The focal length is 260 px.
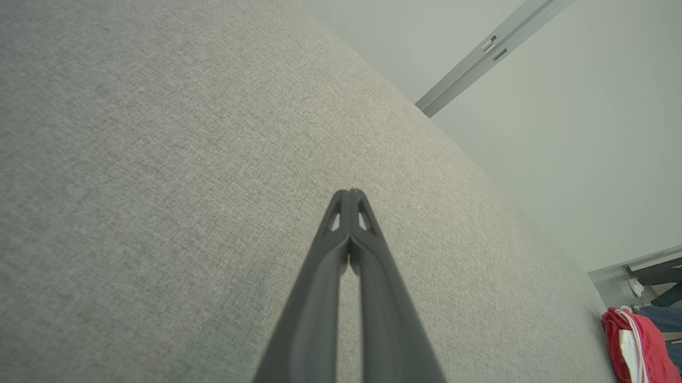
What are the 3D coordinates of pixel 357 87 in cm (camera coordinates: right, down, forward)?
(1.8, -11.1, 30.9)

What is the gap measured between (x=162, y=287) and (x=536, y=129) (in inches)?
33.33

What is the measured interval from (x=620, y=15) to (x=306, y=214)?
73.4 centimetres

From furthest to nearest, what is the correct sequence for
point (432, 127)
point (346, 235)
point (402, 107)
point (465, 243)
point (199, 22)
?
point (432, 127) > point (402, 107) > point (465, 243) > point (199, 22) > point (346, 235)

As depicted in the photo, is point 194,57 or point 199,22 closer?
point 194,57

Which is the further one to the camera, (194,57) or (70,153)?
(194,57)

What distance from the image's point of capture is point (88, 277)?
0.332 ft

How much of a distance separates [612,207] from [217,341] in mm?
1081

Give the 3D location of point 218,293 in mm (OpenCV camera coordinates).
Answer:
(-62, 57, 125)

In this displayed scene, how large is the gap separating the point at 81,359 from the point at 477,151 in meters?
0.881

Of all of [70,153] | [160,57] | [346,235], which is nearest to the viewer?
[346,235]

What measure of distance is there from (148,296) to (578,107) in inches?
33.72

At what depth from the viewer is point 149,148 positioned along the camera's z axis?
137 mm

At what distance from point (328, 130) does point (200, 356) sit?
18.0 centimetres

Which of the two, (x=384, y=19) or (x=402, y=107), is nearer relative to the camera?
(x=402, y=107)

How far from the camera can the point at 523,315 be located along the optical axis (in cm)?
26.5

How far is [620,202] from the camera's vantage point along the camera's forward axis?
732mm

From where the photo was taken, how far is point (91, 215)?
0.110m

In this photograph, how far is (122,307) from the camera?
10.4 cm

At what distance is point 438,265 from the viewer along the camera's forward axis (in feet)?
0.735

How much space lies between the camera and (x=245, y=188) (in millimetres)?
158

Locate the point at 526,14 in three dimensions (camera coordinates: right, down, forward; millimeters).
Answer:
(373, -336, 509)

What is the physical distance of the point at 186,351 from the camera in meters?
0.110
